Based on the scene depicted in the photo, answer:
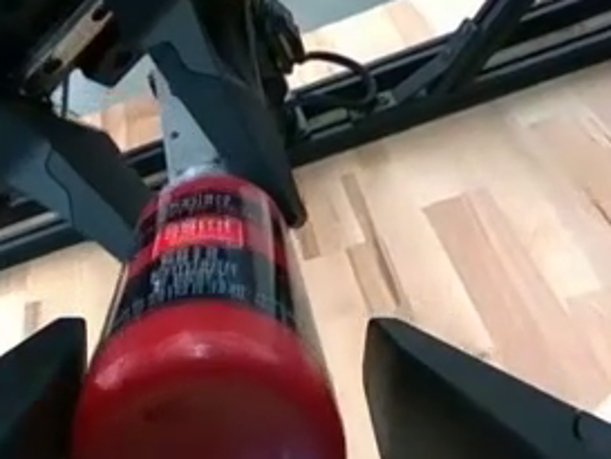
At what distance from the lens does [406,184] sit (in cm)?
53.7

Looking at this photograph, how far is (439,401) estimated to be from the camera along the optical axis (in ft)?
0.287

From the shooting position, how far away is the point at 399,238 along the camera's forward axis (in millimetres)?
504

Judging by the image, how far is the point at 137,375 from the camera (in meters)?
0.081

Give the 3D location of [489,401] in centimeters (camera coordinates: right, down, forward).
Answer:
(1.9, 1.8, 8.2)

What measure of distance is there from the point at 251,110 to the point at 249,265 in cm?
6.9

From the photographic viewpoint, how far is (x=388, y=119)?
0.567 meters

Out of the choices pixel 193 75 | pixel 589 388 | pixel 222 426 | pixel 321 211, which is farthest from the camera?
pixel 321 211

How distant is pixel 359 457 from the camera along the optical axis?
1.335ft

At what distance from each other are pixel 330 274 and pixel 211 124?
34.2 centimetres

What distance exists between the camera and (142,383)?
0.081m

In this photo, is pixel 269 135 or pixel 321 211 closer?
pixel 269 135

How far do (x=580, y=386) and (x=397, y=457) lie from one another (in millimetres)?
341

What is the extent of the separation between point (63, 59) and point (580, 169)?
15.72 inches

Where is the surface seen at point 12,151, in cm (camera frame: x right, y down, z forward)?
(-7.4, -2.0, 17.5)

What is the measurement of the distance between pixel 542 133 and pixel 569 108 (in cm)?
2.9

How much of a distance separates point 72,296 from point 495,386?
49.4cm

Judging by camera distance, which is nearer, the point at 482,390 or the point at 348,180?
the point at 482,390

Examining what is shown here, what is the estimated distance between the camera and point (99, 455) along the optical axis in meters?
0.082

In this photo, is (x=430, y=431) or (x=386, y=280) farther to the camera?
(x=386, y=280)

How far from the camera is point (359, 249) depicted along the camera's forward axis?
506mm

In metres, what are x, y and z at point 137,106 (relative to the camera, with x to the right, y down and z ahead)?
(-0.162, -0.119, 0.680)

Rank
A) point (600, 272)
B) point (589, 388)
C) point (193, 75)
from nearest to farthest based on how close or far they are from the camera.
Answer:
point (193, 75), point (589, 388), point (600, 272)
